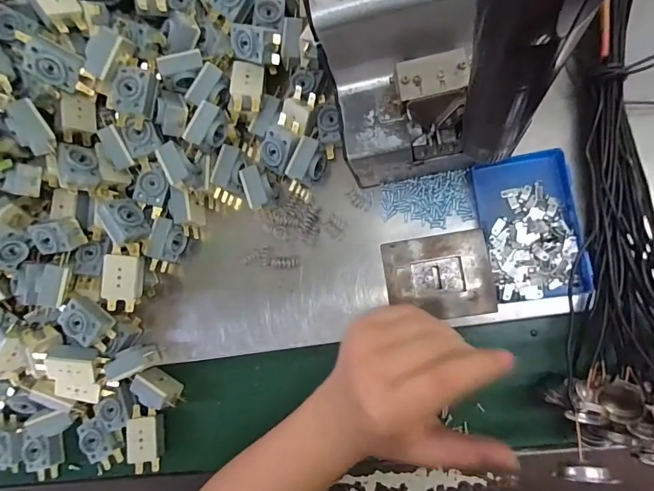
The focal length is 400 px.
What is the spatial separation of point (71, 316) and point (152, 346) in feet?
0.226

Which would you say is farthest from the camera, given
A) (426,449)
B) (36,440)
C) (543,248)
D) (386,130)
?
(36,440)

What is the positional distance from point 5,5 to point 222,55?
0.172 m

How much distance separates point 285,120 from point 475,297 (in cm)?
21.3

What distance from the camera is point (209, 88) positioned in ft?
1.141

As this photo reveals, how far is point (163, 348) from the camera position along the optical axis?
37.9 cm

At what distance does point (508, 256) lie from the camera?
312 mm

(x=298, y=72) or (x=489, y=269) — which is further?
(x=298, y=72)

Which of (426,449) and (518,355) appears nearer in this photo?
(426,449)

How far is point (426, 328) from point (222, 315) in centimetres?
20.1

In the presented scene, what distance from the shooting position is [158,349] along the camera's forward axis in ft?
1.235

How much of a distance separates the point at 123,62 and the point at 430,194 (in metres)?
0.275

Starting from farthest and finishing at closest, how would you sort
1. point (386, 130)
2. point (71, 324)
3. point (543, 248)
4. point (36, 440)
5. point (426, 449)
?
point (36, 440) → point (71, 324) → point (543, 248) → point (386, 130) → point (426, 449)

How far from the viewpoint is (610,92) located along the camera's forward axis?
287 millimetres

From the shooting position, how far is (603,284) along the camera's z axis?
0.281 metres

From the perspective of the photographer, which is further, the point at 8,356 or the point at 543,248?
the point at 8,356

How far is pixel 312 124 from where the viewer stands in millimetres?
349

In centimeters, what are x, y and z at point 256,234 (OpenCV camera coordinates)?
(-6.2, -1.0, 36.3)

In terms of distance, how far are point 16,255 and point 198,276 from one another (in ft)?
0.486

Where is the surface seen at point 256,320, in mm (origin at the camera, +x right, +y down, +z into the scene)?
(-62, 67, 363)

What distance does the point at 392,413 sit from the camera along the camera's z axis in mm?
218

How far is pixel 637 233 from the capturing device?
275 mm

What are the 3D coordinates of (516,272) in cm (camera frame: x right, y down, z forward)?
(15.0, 2.1, 30.9)
